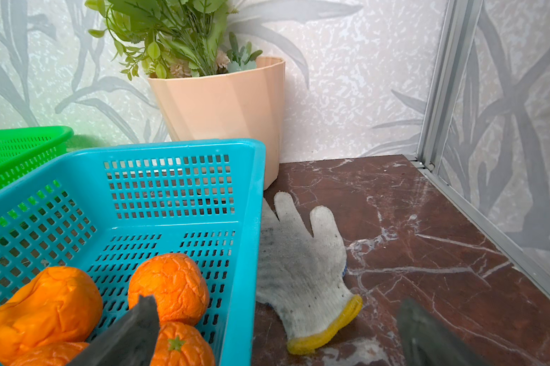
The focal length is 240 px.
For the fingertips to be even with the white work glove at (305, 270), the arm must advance 5 inches.
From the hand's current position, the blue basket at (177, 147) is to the left.
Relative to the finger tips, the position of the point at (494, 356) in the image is lower.
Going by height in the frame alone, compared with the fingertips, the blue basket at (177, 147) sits higher.
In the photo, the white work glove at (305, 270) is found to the right of the gripper.
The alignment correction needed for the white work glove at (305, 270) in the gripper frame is 1 inch right and 5 inches down.
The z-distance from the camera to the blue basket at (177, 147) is 11 inches.
